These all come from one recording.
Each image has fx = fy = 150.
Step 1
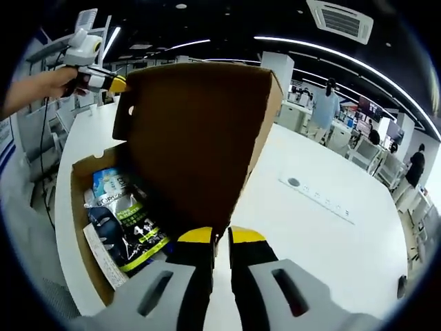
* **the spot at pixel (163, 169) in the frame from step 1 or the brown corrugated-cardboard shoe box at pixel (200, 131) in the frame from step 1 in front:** The brown corrugated-cardboard shoe box at pixel (200, 131) in the frame from step 1.
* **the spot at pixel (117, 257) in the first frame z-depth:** 4.2 inches.
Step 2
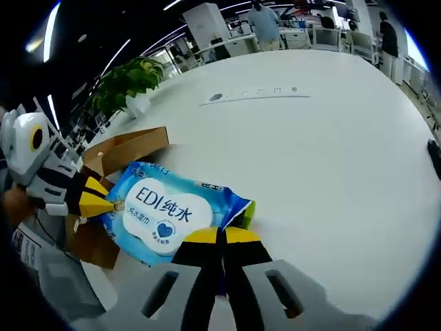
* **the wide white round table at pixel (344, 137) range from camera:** 6.4 inches.
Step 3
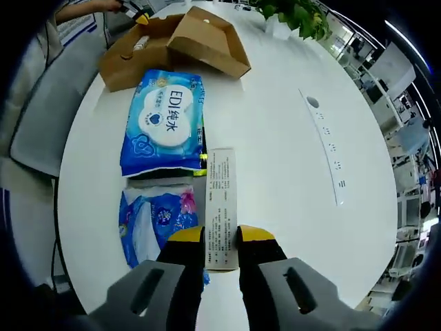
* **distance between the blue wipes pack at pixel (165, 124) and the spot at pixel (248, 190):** 5.7 inches.
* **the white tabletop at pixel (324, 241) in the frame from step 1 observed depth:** 8.9 inches.
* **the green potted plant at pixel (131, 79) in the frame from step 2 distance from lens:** 17.6 inches.
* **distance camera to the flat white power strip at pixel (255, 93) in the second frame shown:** 12.6 inches.
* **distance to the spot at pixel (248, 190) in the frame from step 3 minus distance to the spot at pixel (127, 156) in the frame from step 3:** 2.2 inches.
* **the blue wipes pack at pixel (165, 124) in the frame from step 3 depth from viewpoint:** 6.8 inches.
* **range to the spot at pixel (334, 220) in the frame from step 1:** 10.9 inches.
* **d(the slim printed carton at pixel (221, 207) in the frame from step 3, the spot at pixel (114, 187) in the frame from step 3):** 6.8 inches.
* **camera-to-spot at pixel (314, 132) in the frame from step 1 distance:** 85.7 inches.
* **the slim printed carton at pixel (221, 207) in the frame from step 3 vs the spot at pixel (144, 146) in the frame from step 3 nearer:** The slim printed carton at pixel (221, 207) in the frame from step 3.
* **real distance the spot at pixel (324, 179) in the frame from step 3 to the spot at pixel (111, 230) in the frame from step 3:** 14.7 inches.
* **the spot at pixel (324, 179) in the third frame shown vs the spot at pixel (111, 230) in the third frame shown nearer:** The spot at pixel (111, 230) in the third frame shown.
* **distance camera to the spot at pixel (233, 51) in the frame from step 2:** 89.3 inches.
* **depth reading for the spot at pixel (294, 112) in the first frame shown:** 101.5 inches.
